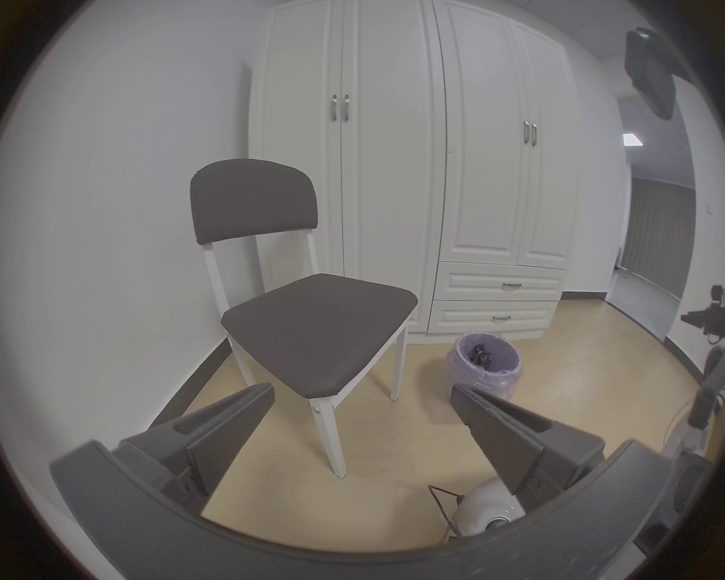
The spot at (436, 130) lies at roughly 58 centimeters from the camera.
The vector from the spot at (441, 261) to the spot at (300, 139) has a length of 76 centimeters.
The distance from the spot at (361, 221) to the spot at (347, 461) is 83 centimeters.
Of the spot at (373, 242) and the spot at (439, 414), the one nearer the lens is the spot at (439, 414).
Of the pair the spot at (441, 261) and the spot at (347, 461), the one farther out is the spot at (441, 261).
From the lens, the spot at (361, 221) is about 75 centimeters away.
